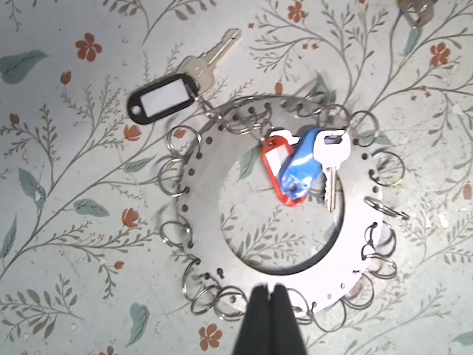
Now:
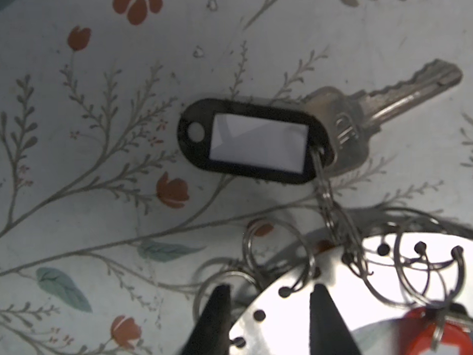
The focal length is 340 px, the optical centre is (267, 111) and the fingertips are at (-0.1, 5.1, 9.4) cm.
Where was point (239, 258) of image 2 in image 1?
[173, 153]
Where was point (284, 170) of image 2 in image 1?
[180, 102]
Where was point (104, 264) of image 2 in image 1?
[109, 185]
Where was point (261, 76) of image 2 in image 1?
[156, 63]
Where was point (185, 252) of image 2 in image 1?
[147, 161]
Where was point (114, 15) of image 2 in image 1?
[80, 60]
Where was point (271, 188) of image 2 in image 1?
[178, 113]
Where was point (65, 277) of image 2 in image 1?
[90, 201]
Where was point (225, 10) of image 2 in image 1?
[131, 41]
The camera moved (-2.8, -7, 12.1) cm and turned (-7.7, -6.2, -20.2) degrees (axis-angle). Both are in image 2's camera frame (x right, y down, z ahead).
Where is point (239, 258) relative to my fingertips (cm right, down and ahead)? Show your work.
Same point in image 1: (173, 153)
Lens distortion: small
Corrected for the turn = (173, 153) rotated by (7.7, 6.2, 20.2) degrees = (210, 80)
Parallax in y = 80 − 258 = -178 px
Pixels from centre = 80 − 111 = -31 px
Depth = (focal length × move down − pixels from centre × move ahead) ÷ parallax = (340 × (-7) − (-31) × 12.1) ÷ (-178) = (-2380 − (-375.1)) ÷ (-178) = -2004.9 ÷ (-178) = 11.3 cm
Right of the camera ≈ -0.9 cm
Down from the camera ≈ 4.5 cm
Offset = (right, down, depth) − fingertips = (-0.9, 4.5, 11.3) − (-0.1, 5.1, 9.4) = (-0.8, -0.6, 1.9) cm
Between the fingers? no
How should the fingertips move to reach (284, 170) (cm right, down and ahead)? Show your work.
Same point in image 1: (180, 102)
Lens distortion: small
Corrected for the turn = (180, 102) rotated by (7.7, 6.2, 20.2) degrees = (233, 34)
Parallax in y = 34 − 170 = -136 px
Pixels from centre = 34 − 111 = -77 px
Depth = (focal length × move down − pixels from centre × move ahead) ÷ parallax = (340 × (-7) − (-77) × 12.1) ÷ (-136) = (-2380 − (-931.7)) ÷ (-136) = -1448.3 ÷ (-136) = 10.6 cm
Right of the camera ≈ 0.5 cm
Down from the camera ≈ 1.7 cm
Offset = (right, down, depth) − fingertips = (0.5, 1.7, 10.6) − (-0.1, 5.1, 9.4) = (0.6, -3.4, 1.2) cm
Between the fingers? no
